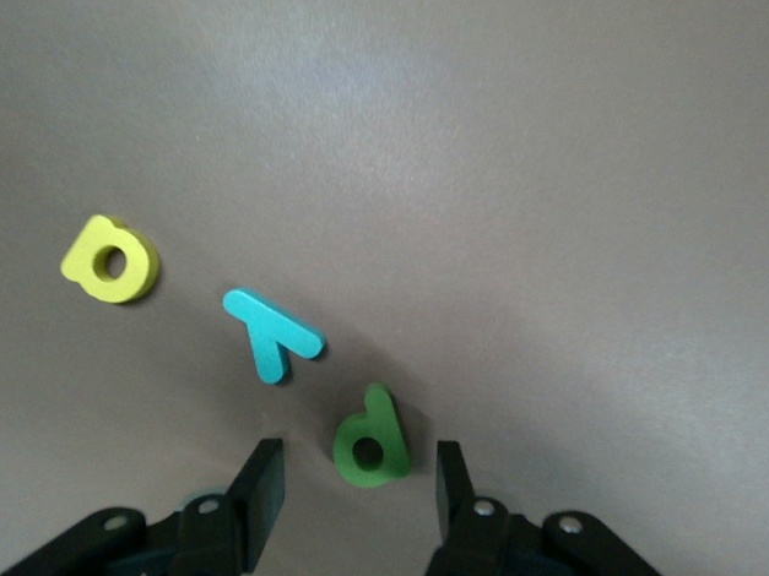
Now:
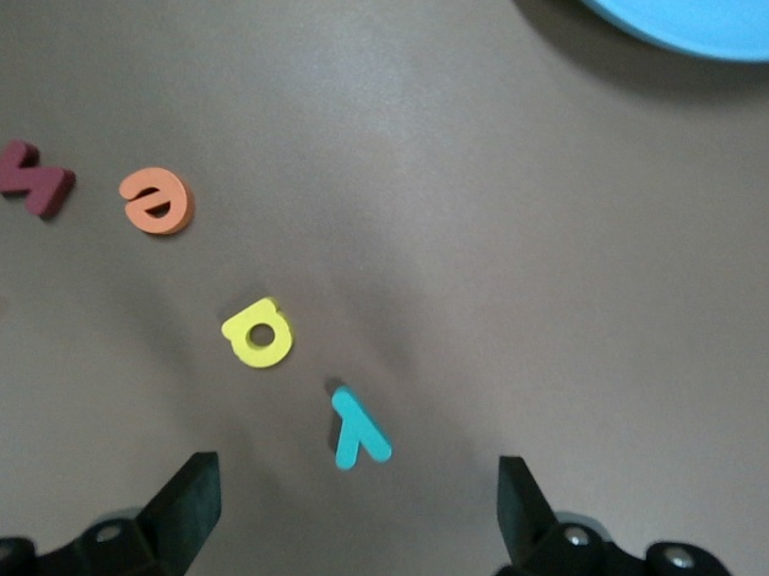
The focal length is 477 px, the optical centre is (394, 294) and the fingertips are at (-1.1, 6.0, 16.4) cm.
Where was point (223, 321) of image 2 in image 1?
[61, 261]
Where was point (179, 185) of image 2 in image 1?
out of view
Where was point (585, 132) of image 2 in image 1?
out of view
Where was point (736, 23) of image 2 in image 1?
out of view
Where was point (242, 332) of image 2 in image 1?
[86, 266]
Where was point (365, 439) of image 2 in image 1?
[283, 338]
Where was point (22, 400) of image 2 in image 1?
out of view
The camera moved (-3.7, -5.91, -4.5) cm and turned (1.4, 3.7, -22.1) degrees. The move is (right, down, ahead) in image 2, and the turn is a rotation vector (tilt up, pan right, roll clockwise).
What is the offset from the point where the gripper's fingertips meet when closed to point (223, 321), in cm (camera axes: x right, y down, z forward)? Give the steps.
Match in image 1: (61, 261)
Lens distortion: small
Corrected for the turn = (61, 261) rotated by (-1.4, -3.7, 22.1) degrees = (52, 137)
Disparity in y = 137 - 321 = -184 px
Pixels from centre = 137 - 294 = -157 px
Depth = (focal length × move down - pixels from centre × move ahead) / disparity = (477 × (-5.91) - (-157) × (-4.5)) / (-184) = (-2819.07 - 706.5) / (-184) = -3525.57 / (-184) = 19.2 cm
Right of the camera = (x - centre x) × depth / focal length = (223 - 394) × 19.2 / 477 = -6.9 cm
Down from the camera = (y - centre y) × depth / focal length = (321 - 294) × 19.2 / 477 = 1.1 cm
Offset = (right, down, depth) - fingertips = (-6.9, 1.1, 19.2) - (-1.1, 6.0, 16.4) = (-5.8, -4.9, 2.8) cm
If I closed now, would that point be between the fingertips? no
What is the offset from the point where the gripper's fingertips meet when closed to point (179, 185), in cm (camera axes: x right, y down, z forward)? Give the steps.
Match in image 1: out of view, so can't triangulate
Estimated depth ≈ 18.4 cm
Right of the camera = (x - centre x) × depth / focal length = (179 - 394) × 18.4 / 477 = -8.3 cm
Down from the camera = (y - centre y) × depth / focal length = (185 - 294) × 18.4 / 477 = -4.2 cm
Offset = (right, down, depth) - fingertips = (-8.3, -4.2, 18.4) - (-1.1, 6.0, 16.4) = (-7.2, -10.2, 2.0) cm
If I closed now, would that point be between the fingertips? no
